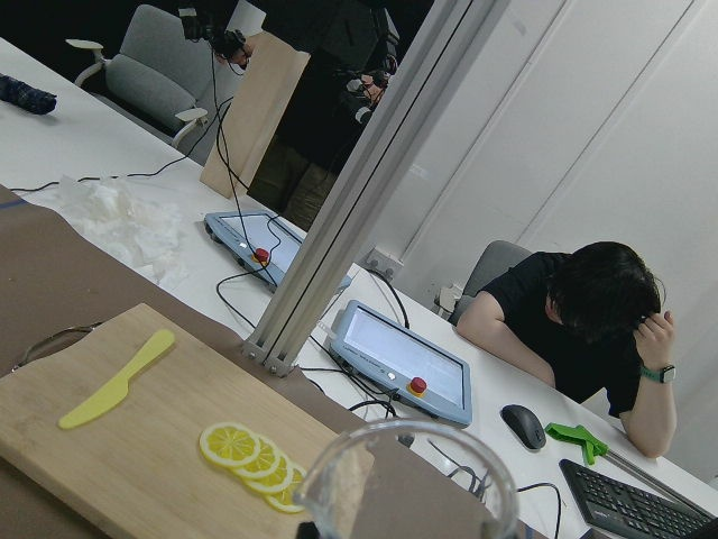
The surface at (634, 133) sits 2.21 m from the camera.
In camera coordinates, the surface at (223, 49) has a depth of 1.38 m.
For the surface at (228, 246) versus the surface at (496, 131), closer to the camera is the surface at (228, 246).
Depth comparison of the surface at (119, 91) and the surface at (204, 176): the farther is the surface at (119, 91).
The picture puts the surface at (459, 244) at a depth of 2.55 m.
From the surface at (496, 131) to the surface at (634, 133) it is 0.57 m.
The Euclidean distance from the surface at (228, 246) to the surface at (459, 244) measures 1.68 m.
